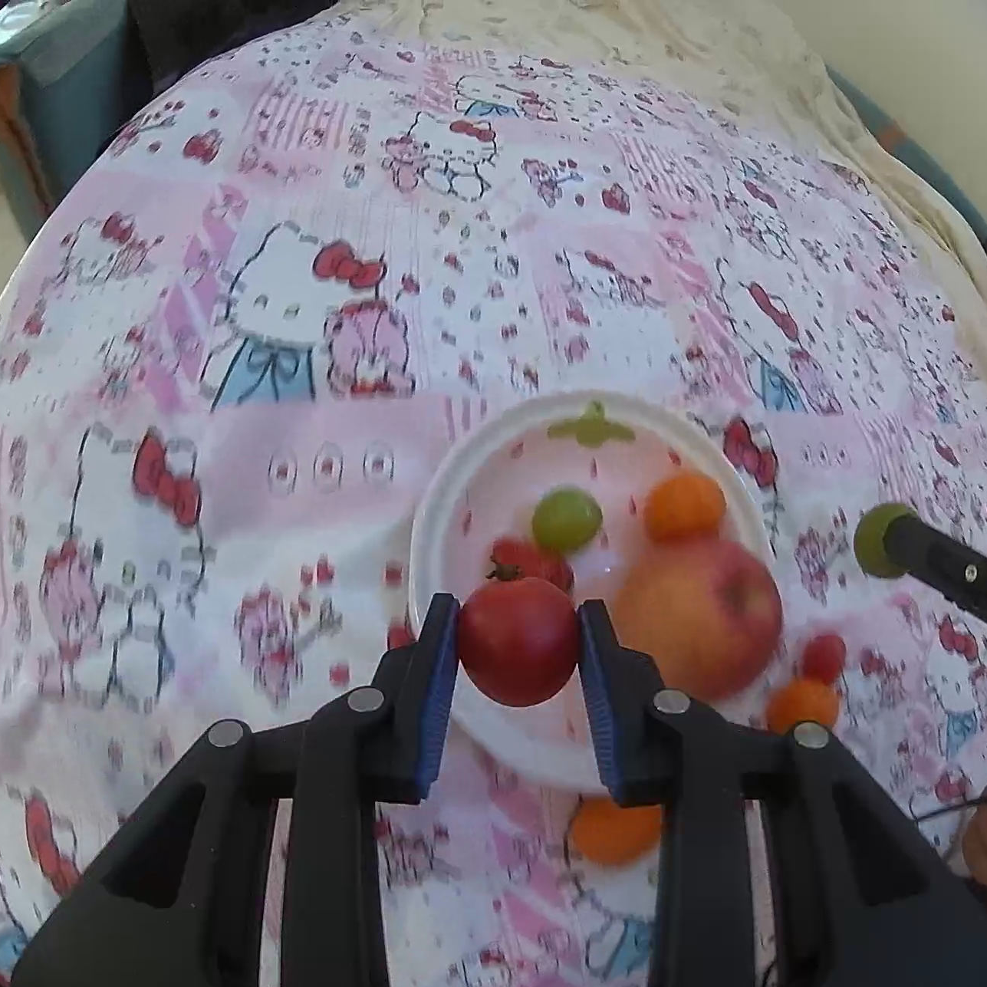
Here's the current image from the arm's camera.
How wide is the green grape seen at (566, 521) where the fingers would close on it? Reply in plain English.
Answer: From the image, the width of the green grape seen at (566, 521) is estimated at 3.3 centimeters.
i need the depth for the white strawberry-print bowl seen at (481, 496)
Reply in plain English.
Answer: In camera coordinates, the white strawberry-print bowl seen at (481, 496) has a depth of 22.1 centimeters.
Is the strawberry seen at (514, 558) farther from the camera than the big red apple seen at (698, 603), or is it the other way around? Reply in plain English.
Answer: For the strawberry seen at (514, 558) versus the big red apple seen at (698, 603), the deeper object is the strawberry.
